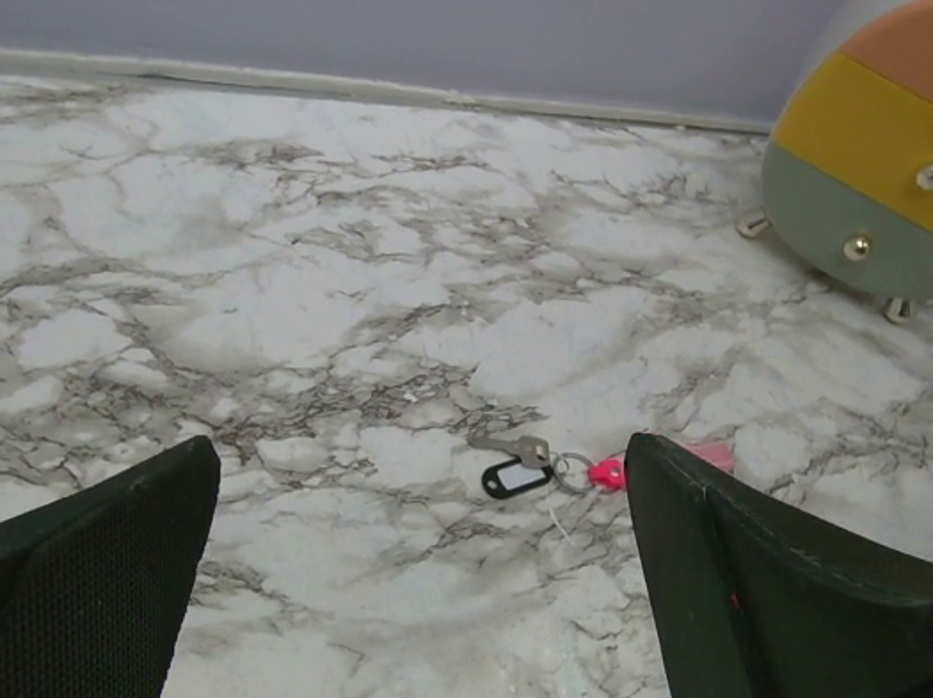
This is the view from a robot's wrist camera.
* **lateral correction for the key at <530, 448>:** 5.6 centimeters right
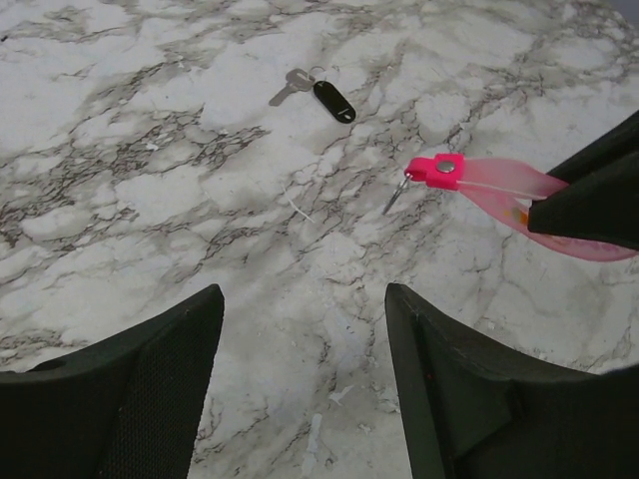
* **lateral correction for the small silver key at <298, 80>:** 1.3 centimeters left
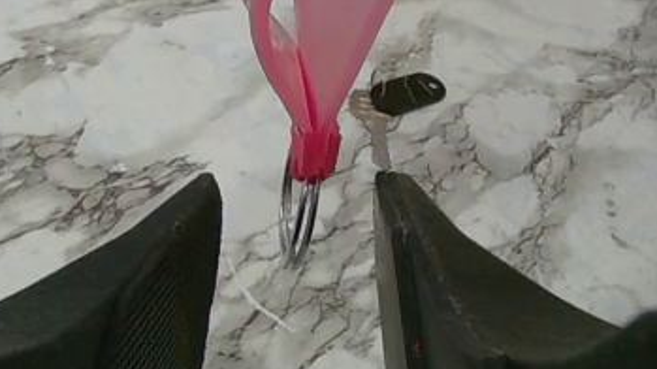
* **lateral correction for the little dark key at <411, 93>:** 5.1 centimeters right
